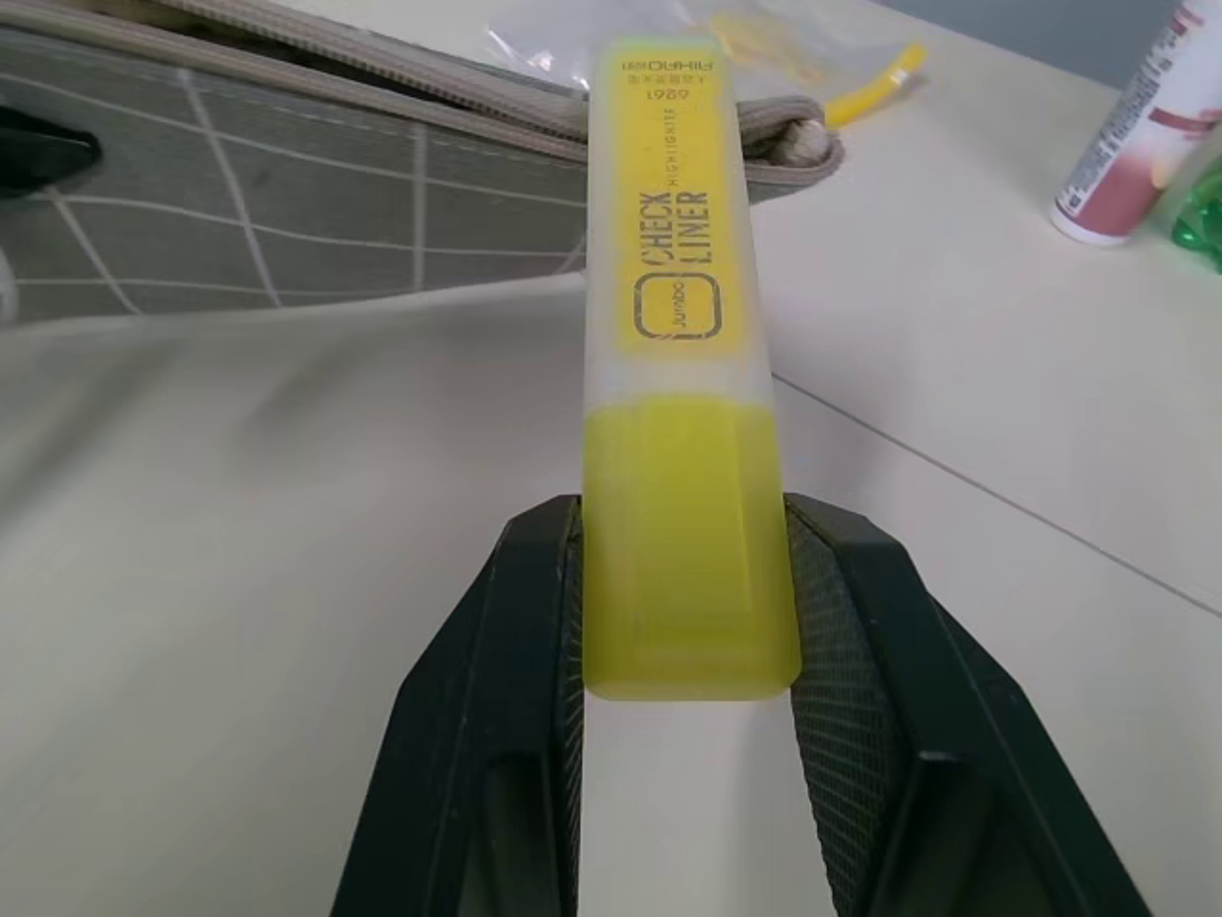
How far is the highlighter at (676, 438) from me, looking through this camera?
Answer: about 9.7 cm
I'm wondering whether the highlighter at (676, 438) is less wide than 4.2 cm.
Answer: yep
